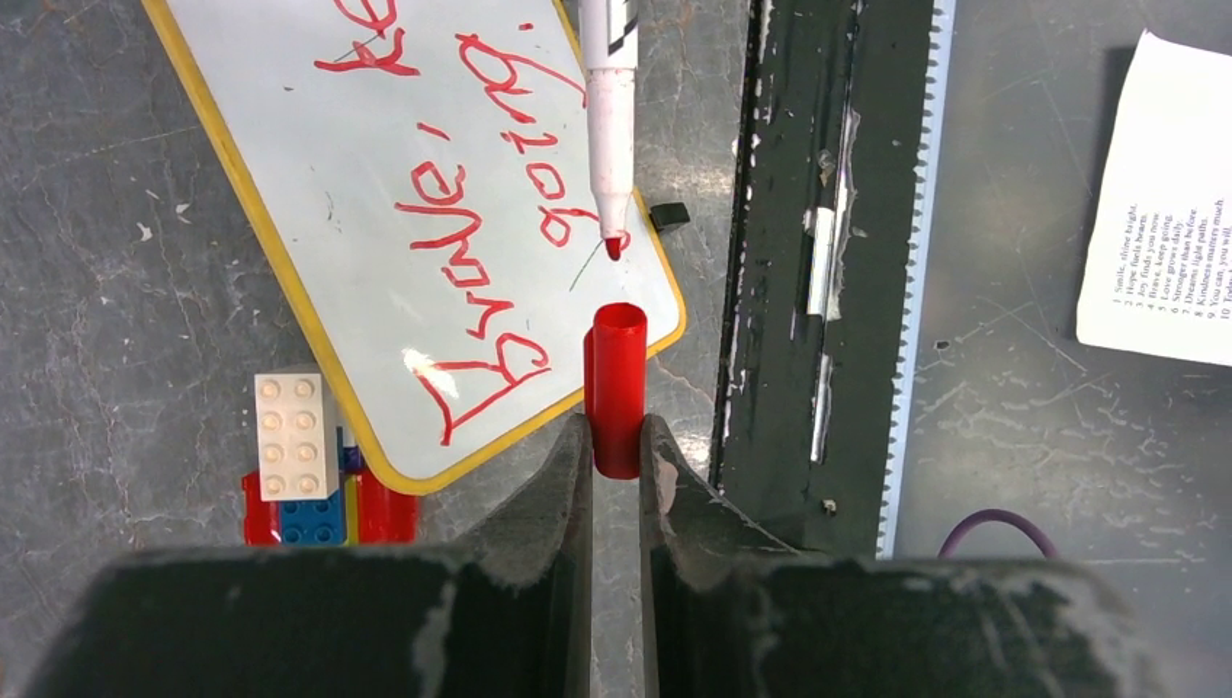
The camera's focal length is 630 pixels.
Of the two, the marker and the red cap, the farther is the red cap.
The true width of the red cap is 1.3 centimeters.
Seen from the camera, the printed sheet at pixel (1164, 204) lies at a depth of 43.2 centimeters.
